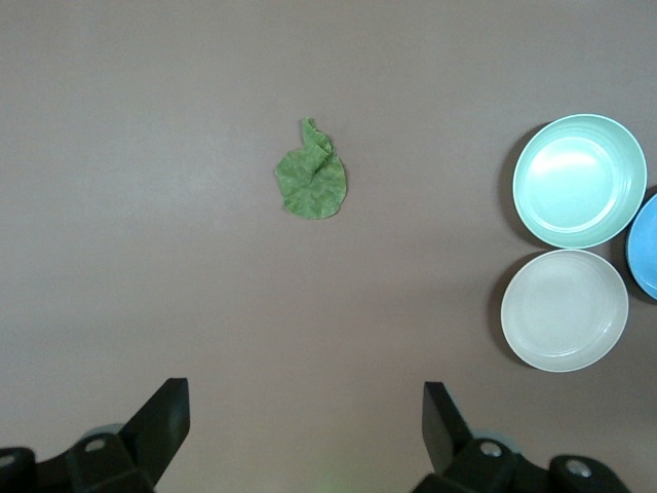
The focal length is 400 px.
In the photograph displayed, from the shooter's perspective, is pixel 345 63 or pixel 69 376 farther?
pixel 69 376

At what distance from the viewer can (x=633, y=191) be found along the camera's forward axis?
0.591 metres

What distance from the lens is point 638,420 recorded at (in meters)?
0.660

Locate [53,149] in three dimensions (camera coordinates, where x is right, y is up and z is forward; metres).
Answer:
(-0.429, 0.156, 0.608)

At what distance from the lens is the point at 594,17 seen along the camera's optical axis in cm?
57.8

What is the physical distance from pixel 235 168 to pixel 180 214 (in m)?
0.113

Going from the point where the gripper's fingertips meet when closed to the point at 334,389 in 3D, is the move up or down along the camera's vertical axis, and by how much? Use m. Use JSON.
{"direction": "down", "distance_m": 0.167}

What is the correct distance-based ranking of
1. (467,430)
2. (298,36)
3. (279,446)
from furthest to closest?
(279,446) > (298,36) > (467,430)

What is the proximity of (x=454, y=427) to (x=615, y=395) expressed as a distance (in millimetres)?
716

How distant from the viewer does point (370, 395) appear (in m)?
0.658

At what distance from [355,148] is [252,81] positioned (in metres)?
0.184

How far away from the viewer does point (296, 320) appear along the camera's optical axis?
0.642 meters

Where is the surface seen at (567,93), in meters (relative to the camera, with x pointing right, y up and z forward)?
(0.354, 0.236, 0.593)

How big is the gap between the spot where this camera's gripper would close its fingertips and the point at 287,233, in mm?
472

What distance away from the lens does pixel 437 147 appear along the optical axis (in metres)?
0.605

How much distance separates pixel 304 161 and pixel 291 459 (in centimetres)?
49.6

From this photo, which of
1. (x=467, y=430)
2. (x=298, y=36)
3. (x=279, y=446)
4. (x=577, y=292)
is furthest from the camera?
(x=279, y=446)

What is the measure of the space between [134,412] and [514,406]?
63.7cm

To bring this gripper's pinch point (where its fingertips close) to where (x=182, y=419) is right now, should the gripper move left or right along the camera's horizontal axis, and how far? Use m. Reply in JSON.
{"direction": "left", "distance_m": 0.045}

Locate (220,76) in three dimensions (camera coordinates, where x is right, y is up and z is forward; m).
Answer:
(-0.167, 0.261, 0.593)

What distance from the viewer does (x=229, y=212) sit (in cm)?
62.0

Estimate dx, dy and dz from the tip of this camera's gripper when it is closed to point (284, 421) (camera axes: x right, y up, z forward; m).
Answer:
(-0.068, -0.224, 0.501)

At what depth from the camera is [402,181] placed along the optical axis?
61.2 centimetres

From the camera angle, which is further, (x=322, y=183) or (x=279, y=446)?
(x=279, y=446)

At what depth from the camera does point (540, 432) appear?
66.3 centimetres

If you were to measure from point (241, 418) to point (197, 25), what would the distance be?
2.041ft

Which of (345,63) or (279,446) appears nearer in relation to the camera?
(345,63)
